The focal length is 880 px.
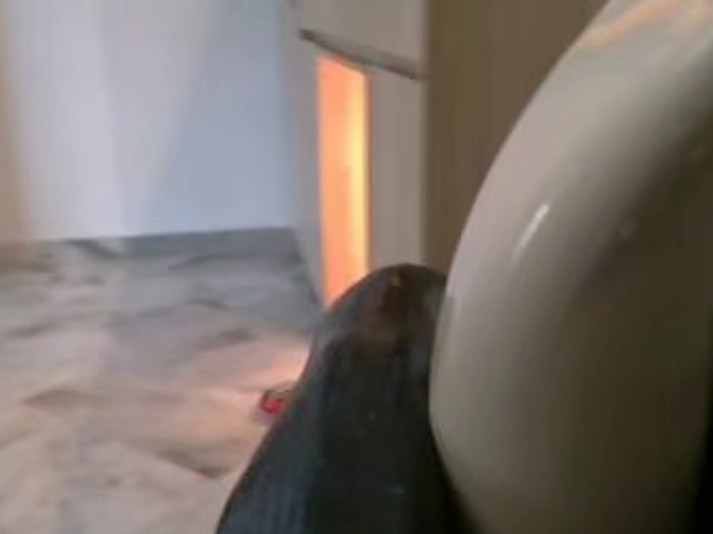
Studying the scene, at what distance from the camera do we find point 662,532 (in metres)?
0.06

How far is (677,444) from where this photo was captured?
0.06 m

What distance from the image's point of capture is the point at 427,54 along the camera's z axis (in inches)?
39.01

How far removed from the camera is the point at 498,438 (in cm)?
6.1

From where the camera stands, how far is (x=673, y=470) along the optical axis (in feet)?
0.20
